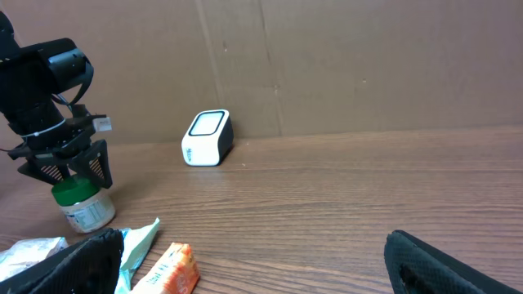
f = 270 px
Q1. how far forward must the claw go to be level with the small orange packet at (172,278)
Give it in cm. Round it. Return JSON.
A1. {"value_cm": 11}

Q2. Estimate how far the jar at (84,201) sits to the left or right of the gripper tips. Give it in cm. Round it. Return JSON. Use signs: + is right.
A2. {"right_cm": -27}

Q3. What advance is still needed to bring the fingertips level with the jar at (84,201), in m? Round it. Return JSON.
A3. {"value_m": 0.26}

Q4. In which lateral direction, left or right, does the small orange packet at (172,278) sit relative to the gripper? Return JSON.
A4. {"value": "left"}

